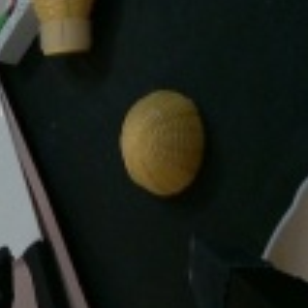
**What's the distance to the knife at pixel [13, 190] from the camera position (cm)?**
26.8 centimetres

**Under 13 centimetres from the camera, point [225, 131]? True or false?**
False

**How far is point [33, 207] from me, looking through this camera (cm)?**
26.0 centimetres

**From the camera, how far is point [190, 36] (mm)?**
242 millimetres

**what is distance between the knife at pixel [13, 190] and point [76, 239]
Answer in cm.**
4.6 centimetres

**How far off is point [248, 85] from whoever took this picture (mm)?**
229 millimetres

